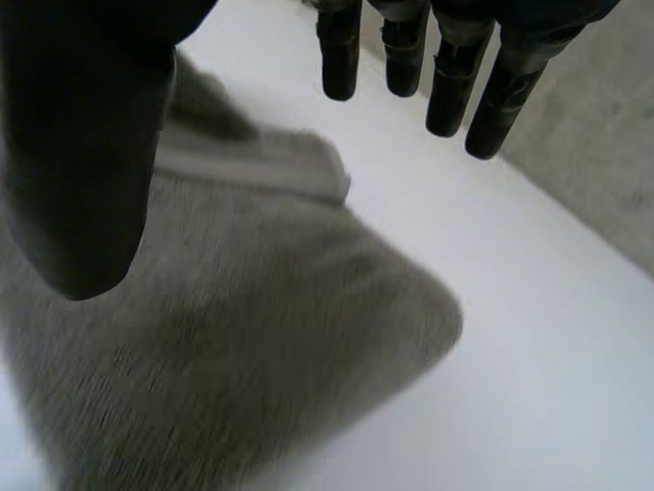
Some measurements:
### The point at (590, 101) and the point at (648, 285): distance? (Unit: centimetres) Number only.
28.1

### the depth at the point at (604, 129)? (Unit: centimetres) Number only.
59.4

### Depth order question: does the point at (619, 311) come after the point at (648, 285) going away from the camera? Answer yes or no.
No.

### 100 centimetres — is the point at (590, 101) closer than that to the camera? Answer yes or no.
Yes.

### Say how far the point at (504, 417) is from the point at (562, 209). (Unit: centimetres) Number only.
44.4

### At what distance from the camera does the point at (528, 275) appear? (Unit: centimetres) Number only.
45.2

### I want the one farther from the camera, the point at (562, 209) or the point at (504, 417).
point at (562, 209)

